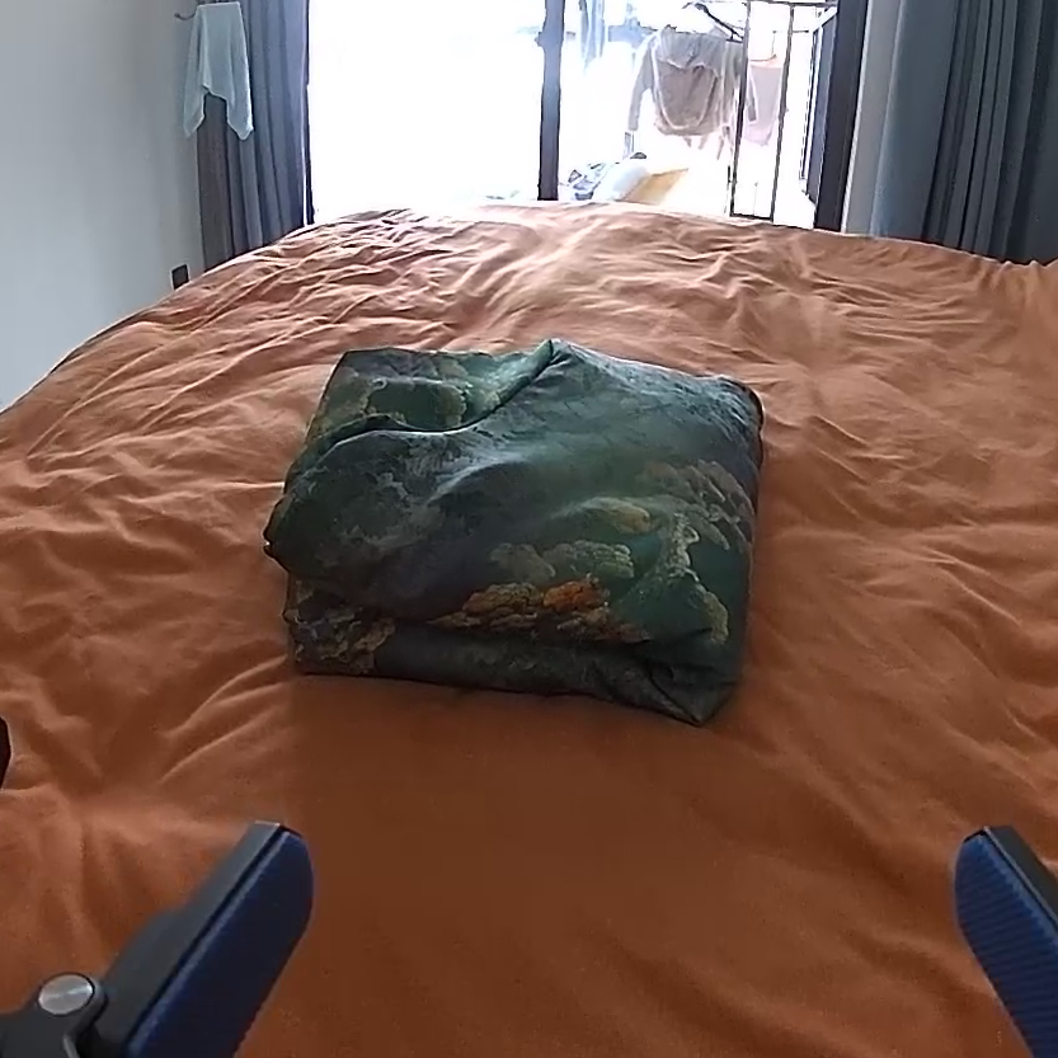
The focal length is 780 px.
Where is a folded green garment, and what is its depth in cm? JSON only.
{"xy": [520, 532], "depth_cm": 39.7}
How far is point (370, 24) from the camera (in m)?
2.176
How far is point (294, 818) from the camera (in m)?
0.345
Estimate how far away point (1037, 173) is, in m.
2.040
